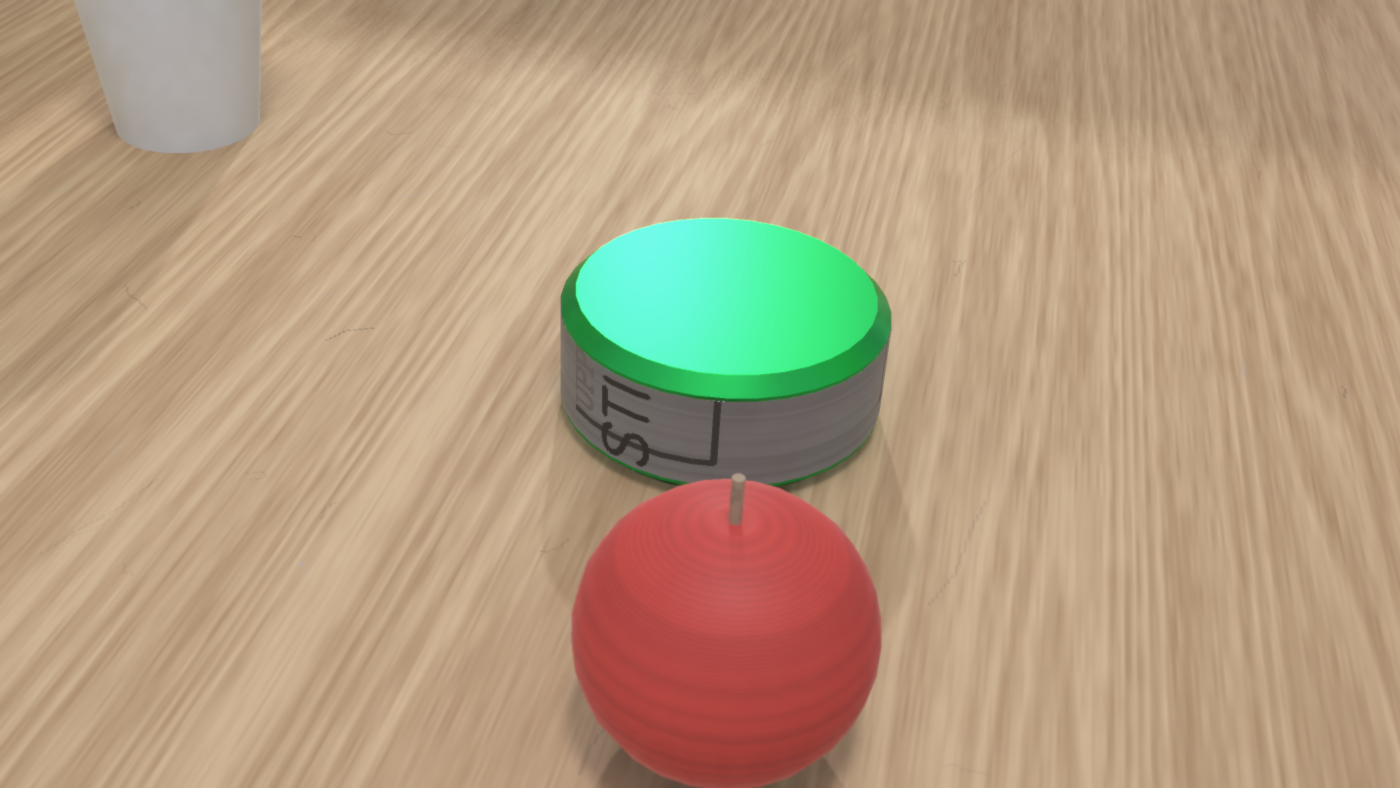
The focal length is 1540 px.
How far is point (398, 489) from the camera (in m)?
0.38
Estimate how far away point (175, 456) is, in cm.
38.2
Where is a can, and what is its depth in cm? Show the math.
Location: (723, 352)
Edge pixels: (560, 350), (887, 354)
Size in pixels = sqrt((887 - 560)^2 + (354 - 350)^2) = 327 px
Real size: about 8.1 cm
Distance from the camera = focal length * real size / size in pixels = 1540 * 8.1 / 327 = 38.1 cm
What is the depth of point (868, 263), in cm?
47.9
